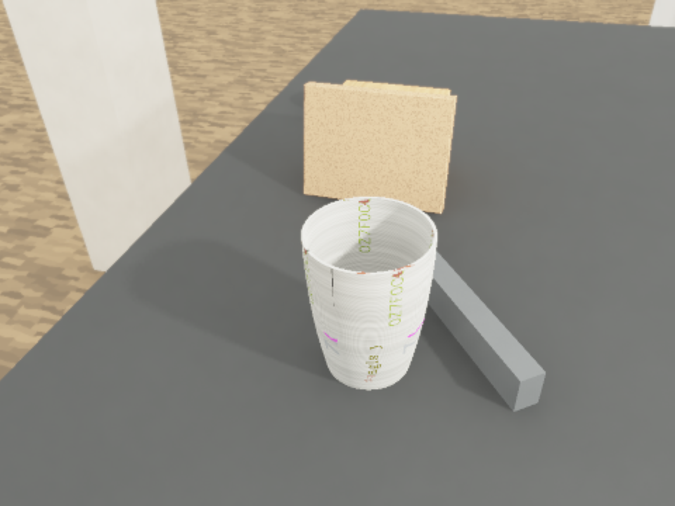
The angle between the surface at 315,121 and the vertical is 11 degrees.
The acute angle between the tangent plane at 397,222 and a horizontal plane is 88 degrees.
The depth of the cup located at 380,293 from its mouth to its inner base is 7.6 cm.
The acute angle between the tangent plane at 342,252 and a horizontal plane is 86 degrees.
